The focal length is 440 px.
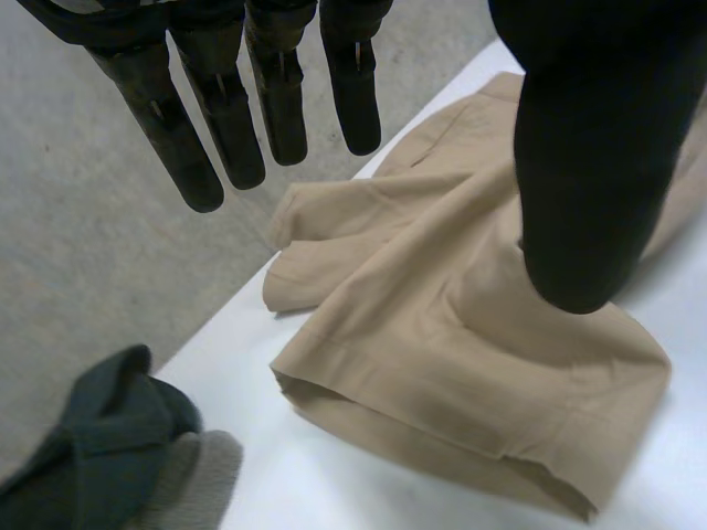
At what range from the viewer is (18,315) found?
0.562 metres

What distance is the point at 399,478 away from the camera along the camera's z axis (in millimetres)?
250

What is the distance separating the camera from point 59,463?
27.8 centimetres

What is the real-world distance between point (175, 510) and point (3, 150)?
0.506 metres

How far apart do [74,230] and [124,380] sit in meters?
0.321

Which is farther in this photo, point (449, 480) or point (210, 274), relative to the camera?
point (210, 274)

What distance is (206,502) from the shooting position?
308mm

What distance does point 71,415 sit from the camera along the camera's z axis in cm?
34.2

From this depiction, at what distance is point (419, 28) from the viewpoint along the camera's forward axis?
2.716 feet

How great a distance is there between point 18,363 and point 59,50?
414 millimetres

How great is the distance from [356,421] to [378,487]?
0.181ft

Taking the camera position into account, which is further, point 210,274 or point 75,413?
point 210,274

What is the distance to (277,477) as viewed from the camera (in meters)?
0.308

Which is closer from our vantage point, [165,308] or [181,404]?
[181,404]

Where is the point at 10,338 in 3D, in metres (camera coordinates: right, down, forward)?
(-0.449, 0.091, 0.561)

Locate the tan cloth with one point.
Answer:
(442, 332)

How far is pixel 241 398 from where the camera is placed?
0.423m

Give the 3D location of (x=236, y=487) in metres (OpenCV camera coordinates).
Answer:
(-0.089, 0.166, 0.326)

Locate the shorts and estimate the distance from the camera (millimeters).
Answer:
(101,443), 277 millimeters
